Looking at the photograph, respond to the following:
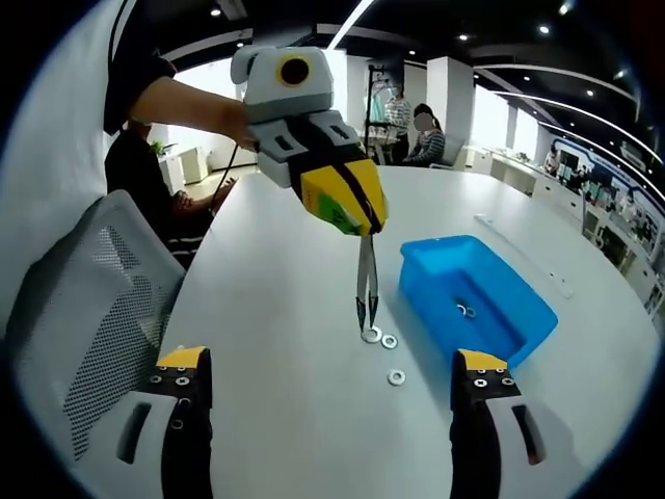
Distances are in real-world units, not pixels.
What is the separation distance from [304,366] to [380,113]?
200.7cm

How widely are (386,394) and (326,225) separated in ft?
0.94

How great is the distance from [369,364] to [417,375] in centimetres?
4.3

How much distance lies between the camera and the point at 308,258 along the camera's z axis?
0.29 meters

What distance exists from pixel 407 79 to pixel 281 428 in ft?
16.61

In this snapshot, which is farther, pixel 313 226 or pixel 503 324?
pixel 313 226

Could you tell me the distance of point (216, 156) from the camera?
3.67 m

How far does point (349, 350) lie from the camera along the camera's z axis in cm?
18.1

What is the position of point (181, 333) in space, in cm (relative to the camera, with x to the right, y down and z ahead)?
(-16.2, 8.4, 18.1)

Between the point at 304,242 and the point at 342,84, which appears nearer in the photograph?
the point at 304,242

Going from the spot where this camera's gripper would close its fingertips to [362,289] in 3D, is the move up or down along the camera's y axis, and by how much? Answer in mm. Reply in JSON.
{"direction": "up", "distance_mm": 38}

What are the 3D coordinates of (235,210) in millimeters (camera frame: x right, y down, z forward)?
(-211, -93, 432)

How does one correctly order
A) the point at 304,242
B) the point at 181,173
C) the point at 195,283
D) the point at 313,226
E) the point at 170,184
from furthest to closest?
the point at 181,173 > the point at 170,184 > the point at 313,226 > the point at 304,242 > the point at 195,283

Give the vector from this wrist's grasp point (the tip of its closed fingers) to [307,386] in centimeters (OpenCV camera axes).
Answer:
(-2.5, 4.4, 2.7)

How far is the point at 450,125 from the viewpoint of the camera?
314.7 centimetres

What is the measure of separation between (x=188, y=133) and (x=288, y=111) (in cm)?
478.3

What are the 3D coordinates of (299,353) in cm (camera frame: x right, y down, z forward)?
(-3.0, 8.8, 17.8)

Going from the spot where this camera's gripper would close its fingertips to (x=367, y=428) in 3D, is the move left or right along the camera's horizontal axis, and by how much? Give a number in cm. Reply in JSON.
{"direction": "right", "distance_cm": 2.0}

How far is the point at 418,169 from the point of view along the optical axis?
2.538 feet

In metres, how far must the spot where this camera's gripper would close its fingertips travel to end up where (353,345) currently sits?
0.07

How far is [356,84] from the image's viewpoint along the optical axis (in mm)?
3311

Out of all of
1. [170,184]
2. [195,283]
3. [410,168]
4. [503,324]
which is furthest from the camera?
[170,184]

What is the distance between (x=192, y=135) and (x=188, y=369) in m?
4.86

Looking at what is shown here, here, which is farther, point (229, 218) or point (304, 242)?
point (229, 218)

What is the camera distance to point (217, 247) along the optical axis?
0.32 m

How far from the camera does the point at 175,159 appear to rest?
8.192 feet

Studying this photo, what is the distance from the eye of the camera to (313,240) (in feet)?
1.09
